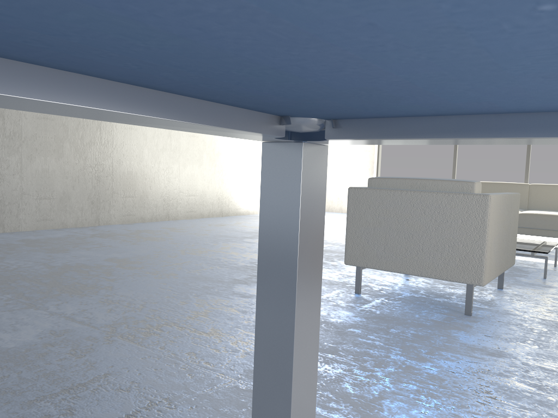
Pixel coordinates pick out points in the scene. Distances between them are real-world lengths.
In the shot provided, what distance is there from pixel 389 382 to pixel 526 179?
251 inches

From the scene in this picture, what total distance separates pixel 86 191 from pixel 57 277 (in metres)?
2.53

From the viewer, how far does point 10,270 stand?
2933mm

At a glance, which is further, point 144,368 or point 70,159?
point 70,159

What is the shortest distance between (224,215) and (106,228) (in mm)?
2133

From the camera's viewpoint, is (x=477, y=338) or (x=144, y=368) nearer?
(x=144, y=368)

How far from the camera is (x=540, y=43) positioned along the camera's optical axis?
351mm

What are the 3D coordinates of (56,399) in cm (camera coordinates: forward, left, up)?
(134, 62, -53)

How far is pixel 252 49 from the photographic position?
1.32 feet

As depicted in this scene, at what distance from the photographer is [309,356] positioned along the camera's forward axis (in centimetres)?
104

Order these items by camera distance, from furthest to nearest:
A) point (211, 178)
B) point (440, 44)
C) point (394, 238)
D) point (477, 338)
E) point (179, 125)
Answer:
1. point (211, 178)
2. point (394, 238)
3. point (477, 338)
4. point (179, 125)
5. point (440, 44)

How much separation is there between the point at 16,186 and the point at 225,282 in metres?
2.82

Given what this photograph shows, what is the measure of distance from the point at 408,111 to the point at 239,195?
652cm

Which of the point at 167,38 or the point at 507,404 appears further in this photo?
the point at 507,404

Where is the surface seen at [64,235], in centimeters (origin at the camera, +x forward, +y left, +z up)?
(444, 197, -25)

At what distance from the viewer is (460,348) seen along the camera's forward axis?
188 centimetres

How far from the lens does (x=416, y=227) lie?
2.46 m

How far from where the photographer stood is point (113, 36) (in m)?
0.38

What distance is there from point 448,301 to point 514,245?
1.99 ft

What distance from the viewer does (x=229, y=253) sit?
3.83m

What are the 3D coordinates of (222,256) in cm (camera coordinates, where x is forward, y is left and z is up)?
(370, 44, -36)

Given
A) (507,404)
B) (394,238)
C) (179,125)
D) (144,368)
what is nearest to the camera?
(179,125)

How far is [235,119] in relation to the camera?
76cm
